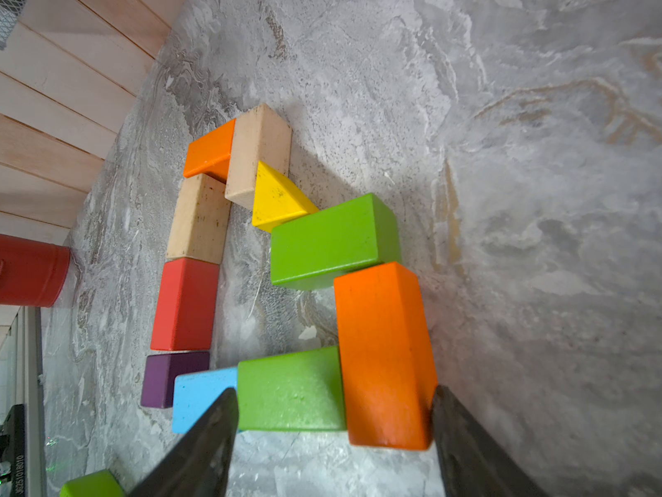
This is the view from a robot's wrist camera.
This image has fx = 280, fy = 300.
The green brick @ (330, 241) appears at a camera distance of 0.13 metres.
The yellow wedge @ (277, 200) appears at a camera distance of 0.15 metres.
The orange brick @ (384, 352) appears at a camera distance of 0.10 metres.
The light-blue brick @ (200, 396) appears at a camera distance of 0.15 metres.
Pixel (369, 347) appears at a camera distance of 0.11 metres.
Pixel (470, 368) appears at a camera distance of 0.11 metres.
